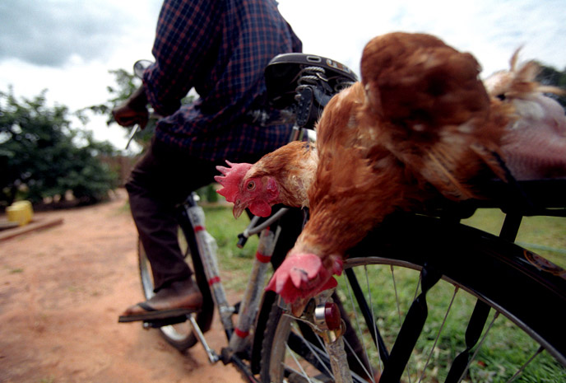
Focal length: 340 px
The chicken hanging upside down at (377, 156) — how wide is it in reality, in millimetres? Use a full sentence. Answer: The chicken hanging upside down at (377, 156) is approximately 183 millimetres in width.
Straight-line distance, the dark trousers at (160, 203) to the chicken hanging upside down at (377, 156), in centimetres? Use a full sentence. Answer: From the dark trousers at (160, 203) to the chicken hanging upside down at (377, 156) it is 86.4 centimetres.
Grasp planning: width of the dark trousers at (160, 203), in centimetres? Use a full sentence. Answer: Edge to edge, the dark trousers at (160, 203) spans 42.6 centimetres.
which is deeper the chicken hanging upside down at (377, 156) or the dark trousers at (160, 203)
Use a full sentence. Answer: Of the chicken hanging upside down at (377, 156) and the dark trousers at (160, 203), the one farther from the camera is the dark trousers.
